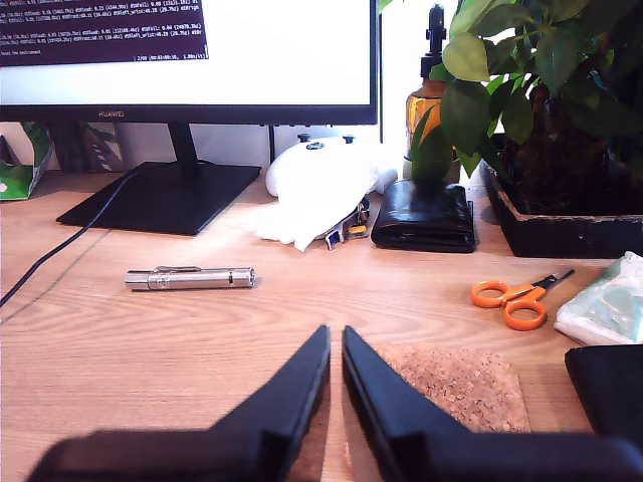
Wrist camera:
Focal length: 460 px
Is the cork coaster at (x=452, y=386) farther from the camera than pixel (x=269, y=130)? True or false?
False.
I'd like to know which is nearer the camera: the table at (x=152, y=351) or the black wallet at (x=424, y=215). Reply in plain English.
Between the black wallet at (x=424, y=215) and the table at (x=152, y=351), the nearer to the camera turns out to be the table.
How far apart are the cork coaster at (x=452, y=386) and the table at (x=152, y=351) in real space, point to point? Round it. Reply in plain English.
The direct distance between the cork coaster at (x=452, y=386) and the table at (x=152, y=351) works out to 21 centimeters.
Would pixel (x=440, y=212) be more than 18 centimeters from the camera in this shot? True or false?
True.
